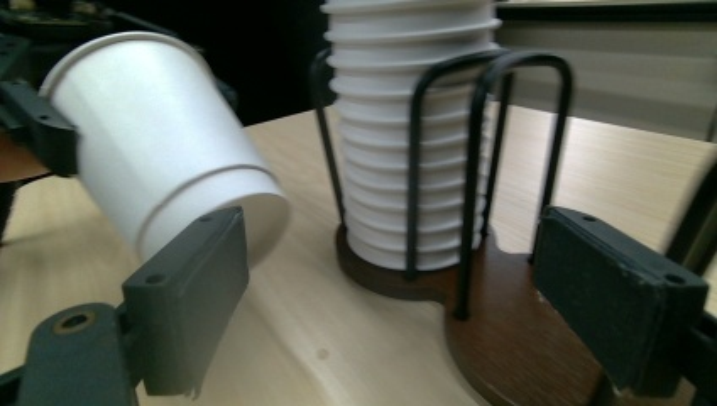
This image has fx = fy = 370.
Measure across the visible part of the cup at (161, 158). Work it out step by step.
Actual size ≈ 6.7 cm
Edge pixels: (93, 199), (234, 115)
Size in pixels = √((234 - 93)² + (199 - 115)²) = 164 px
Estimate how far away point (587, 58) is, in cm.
129.0
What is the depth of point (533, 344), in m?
0.17
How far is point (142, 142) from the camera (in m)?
0.14
